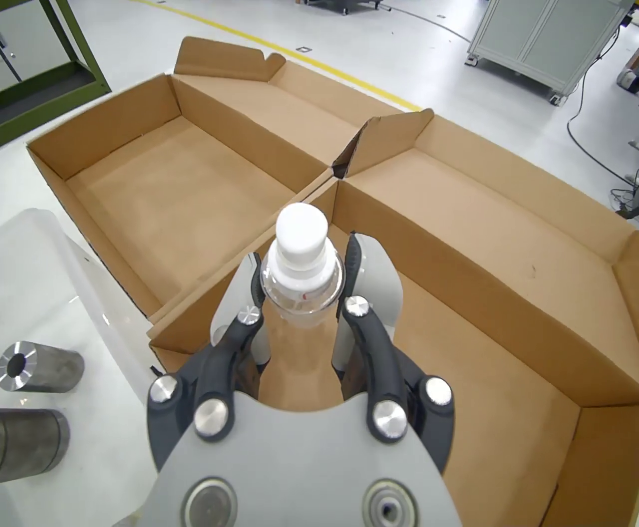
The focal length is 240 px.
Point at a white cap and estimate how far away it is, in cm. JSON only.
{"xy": [300, 253], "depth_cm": 8.1}
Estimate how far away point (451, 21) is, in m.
2.58
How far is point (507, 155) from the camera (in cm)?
31.3
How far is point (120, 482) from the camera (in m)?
0.17
